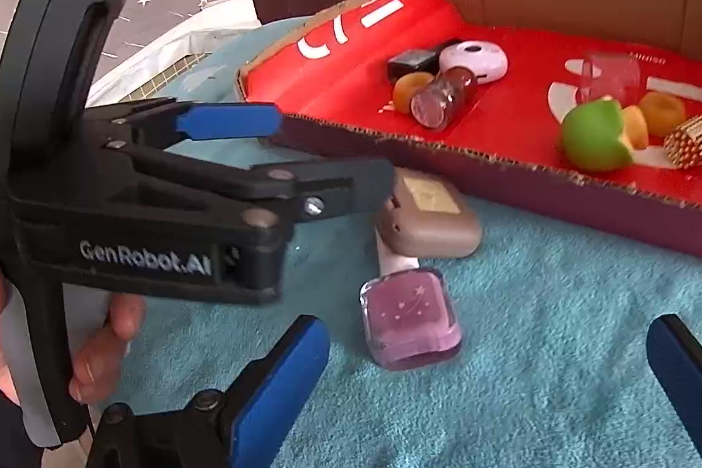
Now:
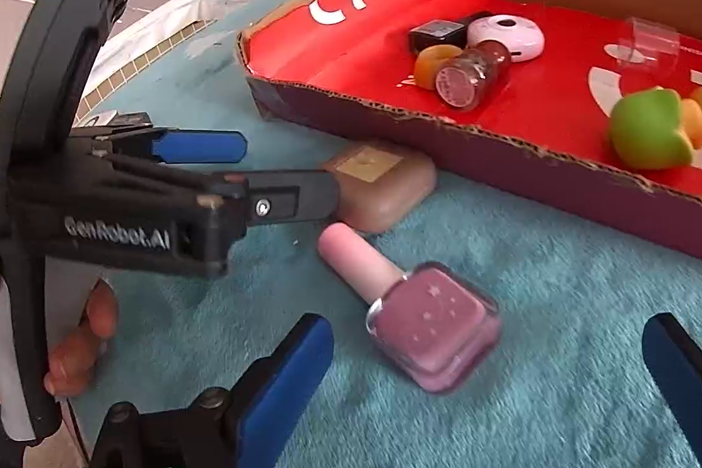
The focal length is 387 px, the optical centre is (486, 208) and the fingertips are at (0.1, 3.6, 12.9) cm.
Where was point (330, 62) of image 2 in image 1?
[318, 93]
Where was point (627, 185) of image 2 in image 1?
[565, 182]
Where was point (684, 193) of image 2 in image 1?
[625, 187]
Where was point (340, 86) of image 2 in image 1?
[329, 115]
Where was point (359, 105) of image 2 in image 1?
[345, 130]
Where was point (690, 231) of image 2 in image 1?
[634, 219]
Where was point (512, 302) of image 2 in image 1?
[477, 285]
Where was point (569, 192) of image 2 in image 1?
[525, 193]
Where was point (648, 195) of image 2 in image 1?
[583, 189]
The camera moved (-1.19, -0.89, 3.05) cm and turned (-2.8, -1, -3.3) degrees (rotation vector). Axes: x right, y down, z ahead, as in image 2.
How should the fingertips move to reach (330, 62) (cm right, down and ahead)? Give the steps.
In image 1: (318, 93)
Lens distortion: too large to triangulate
Estimated depth ~ 23.6 cm
Right of the camera ~ -10.7 cm
Down from the camera ~ -10.0 cm
From the fingertips = (right, down, depth) - fingertips = (-10.7, -10.0, 23.6) - (0.1, 3.6, 12.9) = (-10.8, -13.6, 10.7) cm
Is that point where the fingertips would close? no
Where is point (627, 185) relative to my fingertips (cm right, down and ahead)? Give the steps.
In image 1: (565, 182)
Lens distortion: too large to triangulate
Estimated depth ~ 12.2 cm
Right of the camera ~ 4.7 cm
Down from the camera ~ -0.7 cm
From the fingertips = (right, down, depth) - fingertips = (4.7, -0.7, 12.2) - (0.1, 3.6, 12.9) = (4.6, -4.3, -0.7) cm
Is that point where the fingertips would close? no
